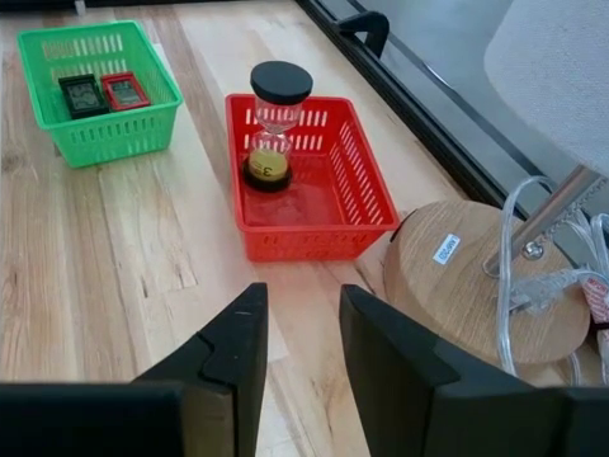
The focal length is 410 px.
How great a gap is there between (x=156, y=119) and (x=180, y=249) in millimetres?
114

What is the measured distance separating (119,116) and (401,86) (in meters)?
0.32

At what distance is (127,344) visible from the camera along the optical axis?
0.845ft

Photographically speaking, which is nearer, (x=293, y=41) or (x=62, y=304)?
(x=62, y=304)

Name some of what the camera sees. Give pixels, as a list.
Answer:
- red basket (317, 217)

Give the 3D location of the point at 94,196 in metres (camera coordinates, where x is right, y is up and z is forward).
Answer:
(-0.175, 0.027, 0.327)

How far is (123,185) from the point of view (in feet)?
1.12

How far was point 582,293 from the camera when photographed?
1.022 feet

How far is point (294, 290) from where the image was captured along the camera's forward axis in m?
0.31

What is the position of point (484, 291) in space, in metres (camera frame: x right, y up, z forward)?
(0.124, -0.044, 0.299)

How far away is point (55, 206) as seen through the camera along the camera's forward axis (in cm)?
31.3

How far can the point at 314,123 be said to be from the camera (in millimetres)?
383

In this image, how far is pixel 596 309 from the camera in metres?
0.30

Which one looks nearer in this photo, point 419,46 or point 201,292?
point 201,292

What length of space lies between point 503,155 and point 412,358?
192.6cm

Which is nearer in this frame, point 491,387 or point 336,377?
point 491,387

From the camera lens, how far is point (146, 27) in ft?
1.69

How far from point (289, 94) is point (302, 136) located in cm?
9.8
